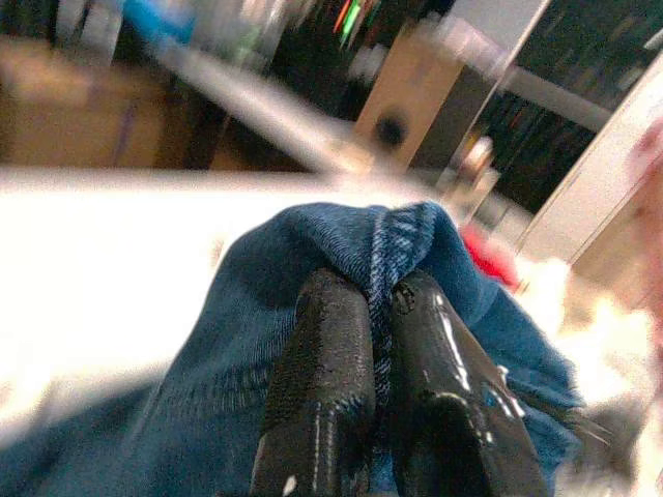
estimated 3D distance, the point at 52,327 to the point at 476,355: 32 centimeters.
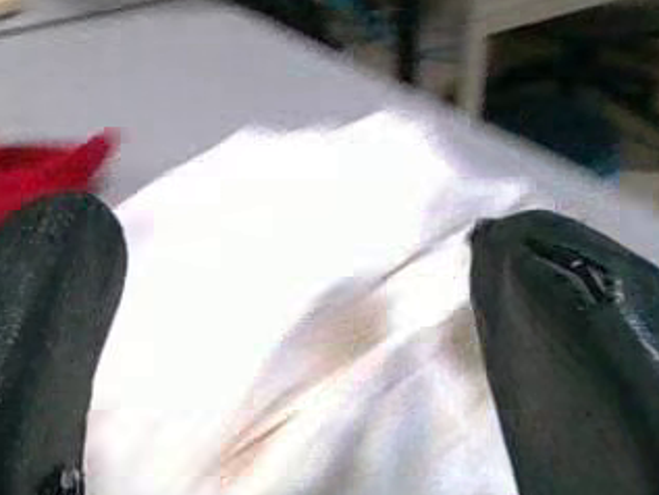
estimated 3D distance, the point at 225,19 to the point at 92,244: 71 centimeters.
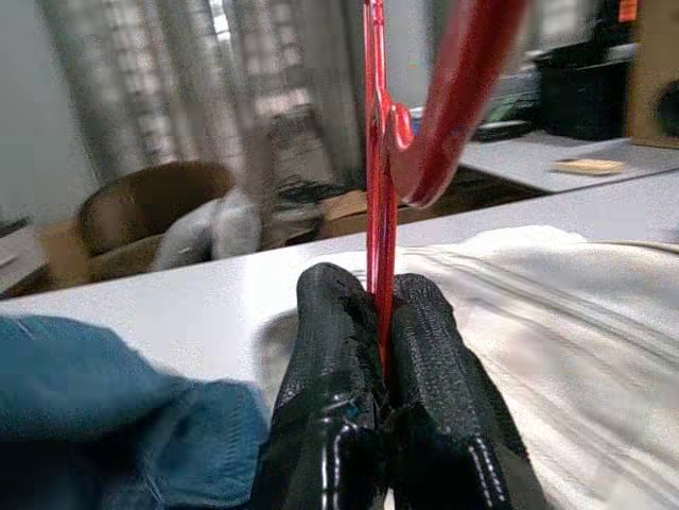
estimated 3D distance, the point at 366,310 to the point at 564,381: 15 centimeters.
